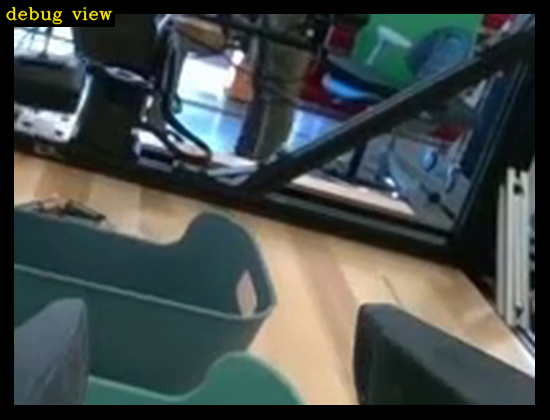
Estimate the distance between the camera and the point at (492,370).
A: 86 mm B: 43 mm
A
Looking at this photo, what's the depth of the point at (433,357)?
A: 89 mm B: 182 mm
A
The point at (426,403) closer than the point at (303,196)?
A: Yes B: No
A
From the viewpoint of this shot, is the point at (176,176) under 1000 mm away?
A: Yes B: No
A
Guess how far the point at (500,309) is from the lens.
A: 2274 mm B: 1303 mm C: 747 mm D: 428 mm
C
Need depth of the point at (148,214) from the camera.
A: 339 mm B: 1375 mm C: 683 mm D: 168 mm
C
